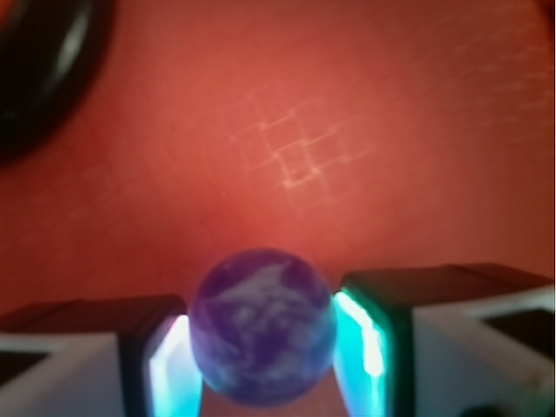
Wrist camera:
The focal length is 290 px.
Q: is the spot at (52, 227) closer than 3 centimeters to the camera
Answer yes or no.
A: no
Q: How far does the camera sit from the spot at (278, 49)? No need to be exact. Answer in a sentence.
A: From the viewpoint of this photo, the spot at (278, 49) is 7 centimeters away.
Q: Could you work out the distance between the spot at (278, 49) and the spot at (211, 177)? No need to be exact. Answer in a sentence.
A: The segment joining the spot at (278, 49) and the spot at (211, 177) has a length of 4 centimeters.
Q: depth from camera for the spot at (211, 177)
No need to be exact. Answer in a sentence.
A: The distance between the camera and the spot at (211, 177) comes out to 7 centimeters.
